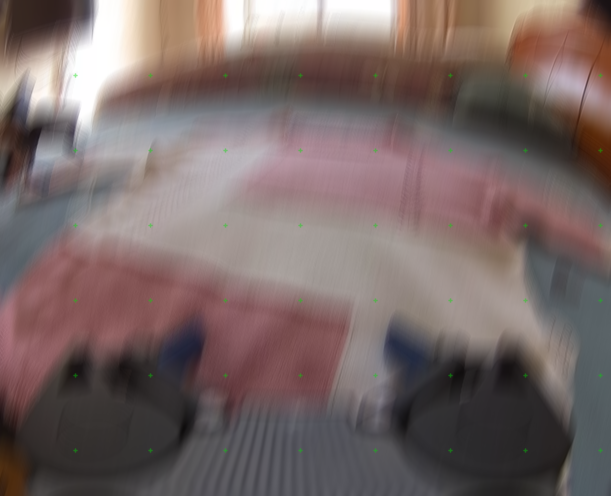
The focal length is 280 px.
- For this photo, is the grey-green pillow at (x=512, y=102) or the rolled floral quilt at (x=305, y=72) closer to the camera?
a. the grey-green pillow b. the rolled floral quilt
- a.
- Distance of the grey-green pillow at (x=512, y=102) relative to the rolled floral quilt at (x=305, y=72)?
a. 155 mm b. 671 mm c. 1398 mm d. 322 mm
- b.
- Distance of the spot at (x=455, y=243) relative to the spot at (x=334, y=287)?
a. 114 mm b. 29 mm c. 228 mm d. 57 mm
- a.
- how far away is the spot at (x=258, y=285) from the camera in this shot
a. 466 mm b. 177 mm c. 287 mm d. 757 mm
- b.
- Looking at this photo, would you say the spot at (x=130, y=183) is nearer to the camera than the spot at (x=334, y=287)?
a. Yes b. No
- b.
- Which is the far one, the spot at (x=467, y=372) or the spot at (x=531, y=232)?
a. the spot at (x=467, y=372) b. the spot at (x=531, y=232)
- b.
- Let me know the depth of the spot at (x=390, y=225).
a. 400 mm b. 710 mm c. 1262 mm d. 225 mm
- d.
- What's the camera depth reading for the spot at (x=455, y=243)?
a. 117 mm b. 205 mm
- b.
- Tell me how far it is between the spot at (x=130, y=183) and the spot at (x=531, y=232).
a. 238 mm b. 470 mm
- b.
